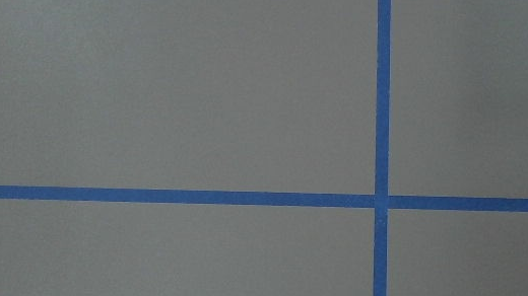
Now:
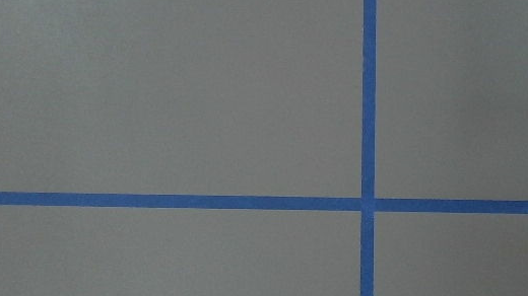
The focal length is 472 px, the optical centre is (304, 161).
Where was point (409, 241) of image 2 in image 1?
[423, 239]
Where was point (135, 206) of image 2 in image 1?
[147, 201]
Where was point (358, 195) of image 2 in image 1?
[372, 192]
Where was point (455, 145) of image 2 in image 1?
[469, 142]
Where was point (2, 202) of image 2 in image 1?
[13, 196]
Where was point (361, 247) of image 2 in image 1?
[375, 245]
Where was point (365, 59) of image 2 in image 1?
[379, 55]
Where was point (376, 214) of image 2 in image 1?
[389, 211]
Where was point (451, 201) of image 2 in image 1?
[465, 198]
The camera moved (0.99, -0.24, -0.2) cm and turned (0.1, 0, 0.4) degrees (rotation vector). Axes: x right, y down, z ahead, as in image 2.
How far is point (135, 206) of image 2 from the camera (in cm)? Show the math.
Same point in image 1: (147, 201)
Lens distortion: small
Without the rotation = (147, 201) rotated by (-0.1, 0, -0.4) degrees = (147, 203)
Shift in x = 147 - 135 = 12 px
Pixels from centre = 147 - 304 = -157 px
Depth = (focal length * move right - pixels from centre * move ahead) / shift = (472 * 0.99 - (-157) * (-0.2)) / 12 = (467.28 - 31.4) / 12 = 435.88 / 12 = 36.3 cm
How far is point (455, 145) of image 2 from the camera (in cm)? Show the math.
Same point in image 1: (469, 142)
Lens distortion: small
Without the rotation = (469, 142) rotated by (-0.1, 0, -0.4) degrees = (469, 142)
Shift in x = 469 - 455 = 14 px
Pixels from centre = 469 - 304 = 165 px
Depth = (focal length * move right - pixels from centre * move ahead) / shift = (472 * 0.99 - 165 * (-0.2)) / 14 = (467.28 - (-33)) / 14 = 500.28 / 14 = 35.7 cm
